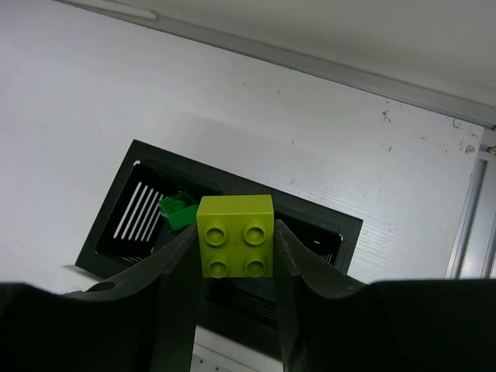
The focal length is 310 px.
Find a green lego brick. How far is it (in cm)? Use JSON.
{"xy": [235, 224], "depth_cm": 13.2}
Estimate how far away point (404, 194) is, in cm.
34.3
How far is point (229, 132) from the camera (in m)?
0.378
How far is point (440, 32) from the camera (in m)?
0.305
